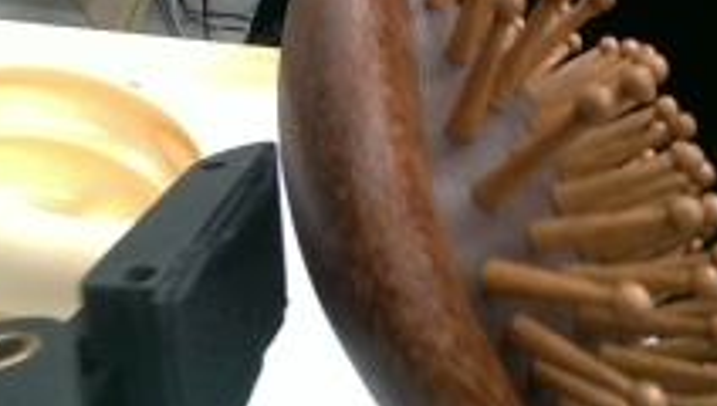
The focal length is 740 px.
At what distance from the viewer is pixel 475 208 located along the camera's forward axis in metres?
0.093

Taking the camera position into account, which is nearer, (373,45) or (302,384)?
(373,45)

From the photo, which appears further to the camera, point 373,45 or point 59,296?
point 59,296

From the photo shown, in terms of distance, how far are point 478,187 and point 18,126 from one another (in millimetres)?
204

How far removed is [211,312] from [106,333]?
0.034 ft

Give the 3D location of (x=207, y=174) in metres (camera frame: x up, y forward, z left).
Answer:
(0.004, 0.092, 0.018)

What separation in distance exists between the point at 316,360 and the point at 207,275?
11.12 inches

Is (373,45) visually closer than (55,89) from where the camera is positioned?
Yes

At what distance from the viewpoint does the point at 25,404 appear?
0.060 metres

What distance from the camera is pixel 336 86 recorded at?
85 mm

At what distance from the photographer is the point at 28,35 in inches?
19.07

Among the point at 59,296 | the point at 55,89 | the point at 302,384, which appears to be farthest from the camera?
the point at 302,384

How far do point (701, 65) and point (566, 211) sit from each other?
4.020 feet

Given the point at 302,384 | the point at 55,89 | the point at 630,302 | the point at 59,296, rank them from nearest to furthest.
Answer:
the point at 630,302 < the point at 59,296 < the point at 55,89 < the point at 302,384

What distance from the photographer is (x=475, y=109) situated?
0.319 feet

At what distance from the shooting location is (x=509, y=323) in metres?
0.090

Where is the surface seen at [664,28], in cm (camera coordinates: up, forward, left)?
(30.3, 120.7, -53.4)

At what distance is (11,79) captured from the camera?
246mm

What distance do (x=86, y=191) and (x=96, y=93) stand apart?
1.33 inches

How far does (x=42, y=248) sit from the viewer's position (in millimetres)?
201

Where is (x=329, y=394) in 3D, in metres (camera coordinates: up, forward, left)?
(-0.084, 0.338, 0.011)

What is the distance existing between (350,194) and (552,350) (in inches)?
1.07

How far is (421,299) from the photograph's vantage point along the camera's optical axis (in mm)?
78
